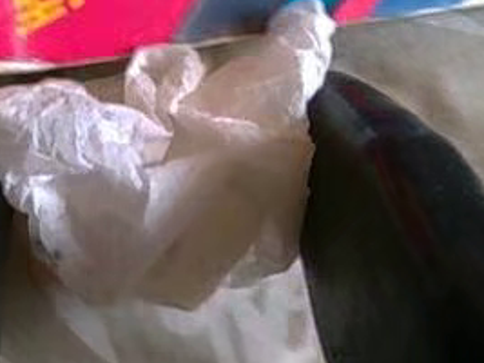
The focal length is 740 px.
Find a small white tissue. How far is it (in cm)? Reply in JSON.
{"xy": [162, 195], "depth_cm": 8.6}
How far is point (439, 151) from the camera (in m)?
0.076
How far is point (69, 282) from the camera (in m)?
0.092
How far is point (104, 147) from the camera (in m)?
0.085
